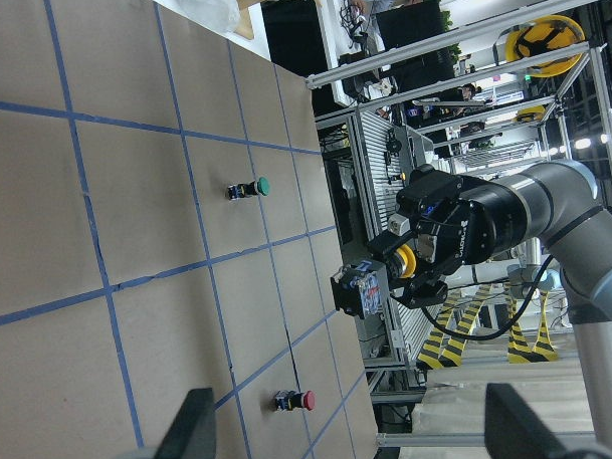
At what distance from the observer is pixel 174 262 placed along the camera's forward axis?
0.761 m

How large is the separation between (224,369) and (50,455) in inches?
13.63

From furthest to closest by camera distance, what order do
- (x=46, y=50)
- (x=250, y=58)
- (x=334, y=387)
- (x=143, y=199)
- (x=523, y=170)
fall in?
(x=334, y=387) > (x=250, y=58) > (x=143, y=199) > (x=46, y=50) > (x=523, y=170)

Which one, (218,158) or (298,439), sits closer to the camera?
(218,158)

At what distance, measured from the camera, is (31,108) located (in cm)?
57.3

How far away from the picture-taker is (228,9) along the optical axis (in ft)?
3.702

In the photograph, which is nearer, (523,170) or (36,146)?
(523,170)

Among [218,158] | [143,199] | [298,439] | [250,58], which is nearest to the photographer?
[143,199]

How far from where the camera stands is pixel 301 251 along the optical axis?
1225 millimetres

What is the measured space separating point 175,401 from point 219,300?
0.658 ft

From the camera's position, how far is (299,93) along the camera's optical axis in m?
1.415

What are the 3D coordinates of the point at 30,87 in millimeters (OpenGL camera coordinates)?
(-339, 175, -577)

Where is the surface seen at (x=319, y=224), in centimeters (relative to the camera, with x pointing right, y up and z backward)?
(3.8, 1.5, -136.8)

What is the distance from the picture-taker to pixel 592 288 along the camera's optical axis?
1.661ft

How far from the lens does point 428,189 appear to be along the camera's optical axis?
1.466 ft

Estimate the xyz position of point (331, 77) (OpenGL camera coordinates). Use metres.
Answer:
(0.078, 0.472, -1.451)

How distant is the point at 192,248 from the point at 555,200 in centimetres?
56.4

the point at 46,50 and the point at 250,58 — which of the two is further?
the point at 250,58

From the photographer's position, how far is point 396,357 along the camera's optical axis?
2126mm

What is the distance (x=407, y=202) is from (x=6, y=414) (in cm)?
46.1

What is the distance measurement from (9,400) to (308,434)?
733mm

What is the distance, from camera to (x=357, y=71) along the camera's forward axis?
1.416 m

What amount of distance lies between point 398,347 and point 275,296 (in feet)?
3.996
